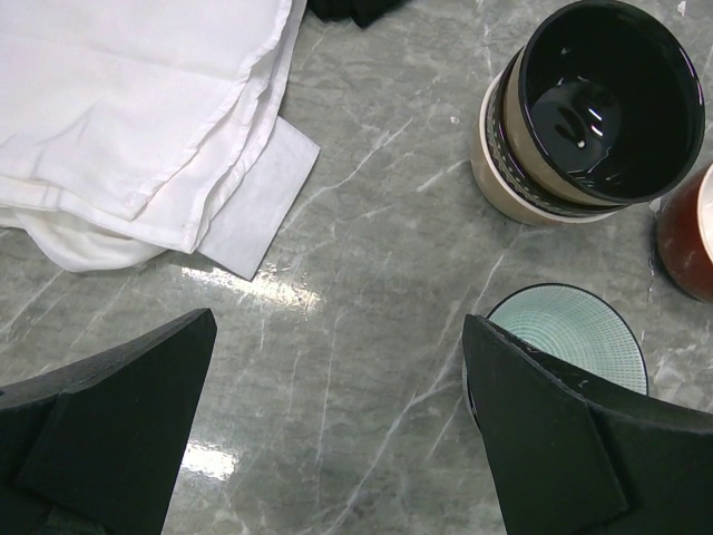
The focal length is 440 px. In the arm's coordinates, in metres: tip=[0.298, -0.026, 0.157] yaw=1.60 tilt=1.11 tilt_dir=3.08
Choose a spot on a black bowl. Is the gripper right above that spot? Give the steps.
Black bowl: at (609, 91)
Going straight down, the gripper lands at: (310, 344)
Offset right in the image ≈ 0.174 m
Offset up in the image ≈ 0.152 m
Image right, in the arm's axes = (cos(yaw), sin(yaw)) = (cos(1.60), sin(1.60)) = (-0.029, 1.000)
Image up, in the arm's axes = (-sin(yaw), cos(yaw)) = (-1.000, -0.029)
Move = offset right × image right + offset up × image up = 0.174 × (-0.029, 1.000) + 0.152 × (-1.000, -0.029) = (-0.157, 0.170) m
Target = tip + move = (0.298, -0.026) + (-0.157, 0.170) = (0.141, 0.144) m
Distance to move = √((-0.157)² + 0.170²) = 0.231 m
Lined up (within 0.02 m)? 0.231 ≥ 0.02, so no
